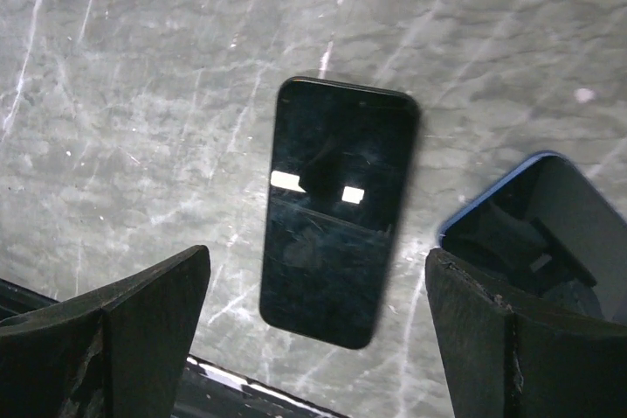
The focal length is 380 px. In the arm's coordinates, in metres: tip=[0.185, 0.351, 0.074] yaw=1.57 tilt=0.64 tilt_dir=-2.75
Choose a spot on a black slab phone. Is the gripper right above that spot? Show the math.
Black slab phone: at (338, 210)
Going straight down, the gripper lands at: (349, 215)
Error right in the image ≈ -0.006 m
Error up in the image ≈ 0.002 m
Image right, in the arm's axes = (cos(yaw), sin(yaw)) = (cos(1.57), sin(1.57)) = (0.001, 1.000)
Image up, in the arm's axes = (-sin(yaw), cos(yaw)) = (-1.000, 0.001)
Move = error right · image right + error up · image up = -0.006 · (0.001, 1.000) + 0.002 · (-1.000, 0.001) = (-0.002, -0.006) m
New position = tip + move = (0.185, 0.351) + (-0.002, -0.006) = (0.183, 0.345) m
Distance to move = √((-0.002)² + (-0.006)²) = 0.006 m
Lined up (within 0.02 m)? 0.006 < 0.02, so yes
